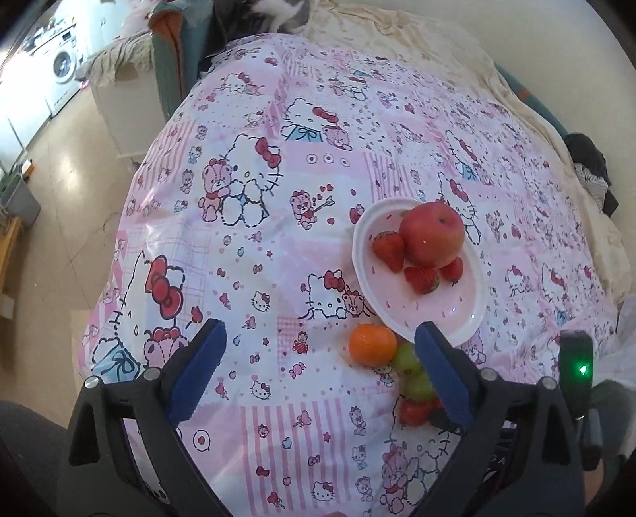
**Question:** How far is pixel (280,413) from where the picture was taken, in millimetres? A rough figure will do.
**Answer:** 165 millimeters

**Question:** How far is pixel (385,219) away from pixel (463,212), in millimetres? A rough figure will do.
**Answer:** 161 millimeters

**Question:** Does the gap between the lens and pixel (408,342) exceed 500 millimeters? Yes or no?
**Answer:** no

